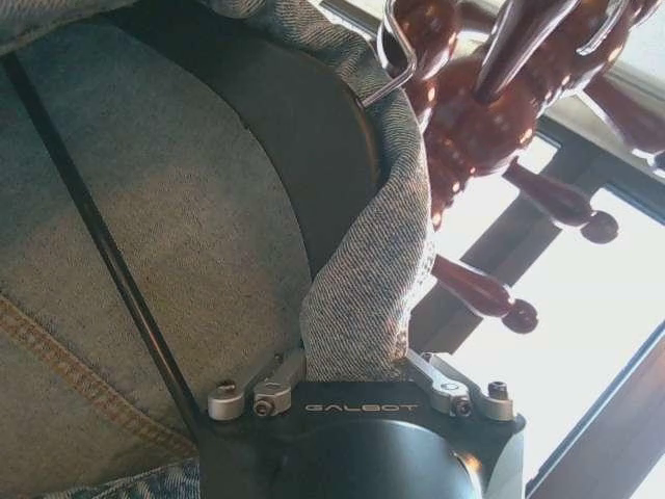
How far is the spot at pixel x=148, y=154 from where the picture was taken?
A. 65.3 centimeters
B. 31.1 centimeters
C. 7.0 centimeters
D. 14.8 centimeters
D
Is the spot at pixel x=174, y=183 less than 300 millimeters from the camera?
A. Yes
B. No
A
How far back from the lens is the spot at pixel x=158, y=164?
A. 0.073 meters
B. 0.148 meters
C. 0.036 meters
B
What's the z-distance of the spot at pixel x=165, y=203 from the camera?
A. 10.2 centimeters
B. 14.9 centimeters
B
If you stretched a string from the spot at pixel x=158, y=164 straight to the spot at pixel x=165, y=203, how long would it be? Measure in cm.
1.4 centimeters
